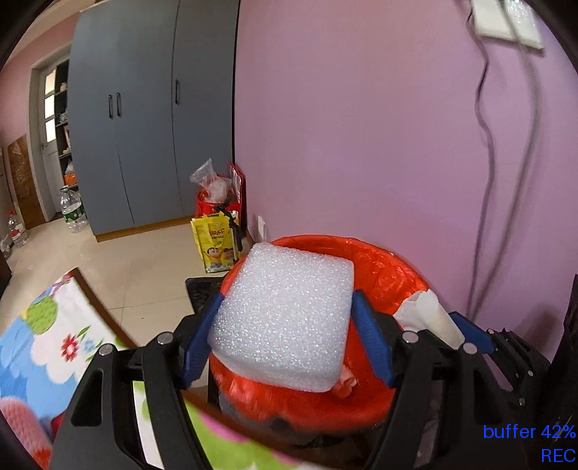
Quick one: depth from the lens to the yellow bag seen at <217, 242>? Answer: 106.0 centimetres.
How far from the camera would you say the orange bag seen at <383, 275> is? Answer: 30.7 centimetres.
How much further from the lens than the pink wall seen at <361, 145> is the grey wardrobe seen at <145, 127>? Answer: 74.4 centimetres.
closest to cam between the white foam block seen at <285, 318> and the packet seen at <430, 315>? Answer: The white foam block.
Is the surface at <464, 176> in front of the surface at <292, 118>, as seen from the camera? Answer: Yes.
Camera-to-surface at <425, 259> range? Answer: 25.8 centimetres.
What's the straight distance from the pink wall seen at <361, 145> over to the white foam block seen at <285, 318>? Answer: 33.2 centimetres.
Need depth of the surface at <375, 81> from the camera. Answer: 26.1 centimetres.
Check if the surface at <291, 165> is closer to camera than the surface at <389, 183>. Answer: No.
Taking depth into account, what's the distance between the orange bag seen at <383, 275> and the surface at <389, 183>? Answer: 13.7 centimetres.
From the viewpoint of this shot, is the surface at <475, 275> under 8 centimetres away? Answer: No.
